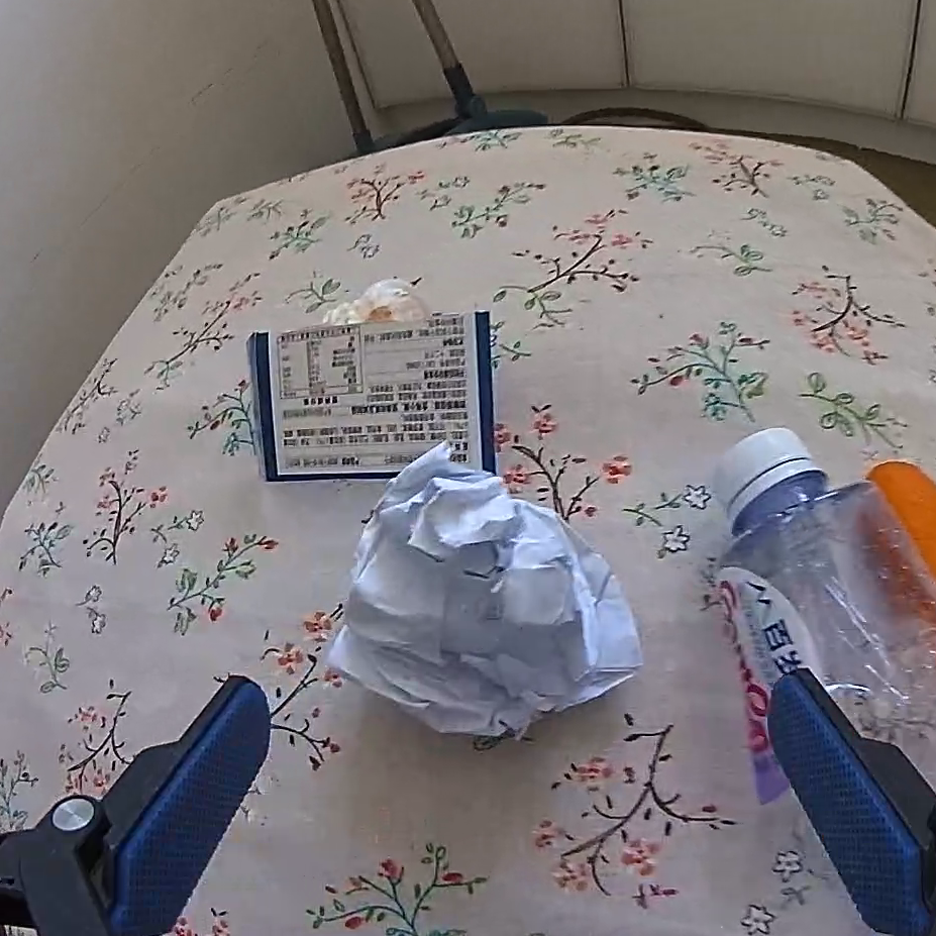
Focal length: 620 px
Question: Can you measure the crumpled pale blue paper ball seen at (482, 610) to the flat blue-and-white box seen at (376, 403)? No need to be exact.
Answer: 4 inches

Question: Could you tell me the width of the flat blue-and-white box seen at (376, 403)? No need to be exact.
Answer: 2 inches

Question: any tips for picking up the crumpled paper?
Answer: Close the jaws gently around its bulky middle, since it will squash and a loose edge could tear.

Question: Need to know the nearer one: the flat blue-and-white box seen at (376, 403) or the crumpled pale blue paper ball seen at (482, 610).
Answer: the crumpled pale blue paper ball

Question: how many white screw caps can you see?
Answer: There is one white screw cap.

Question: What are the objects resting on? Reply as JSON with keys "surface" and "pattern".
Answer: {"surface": "cloth-covered table", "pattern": "floral"}

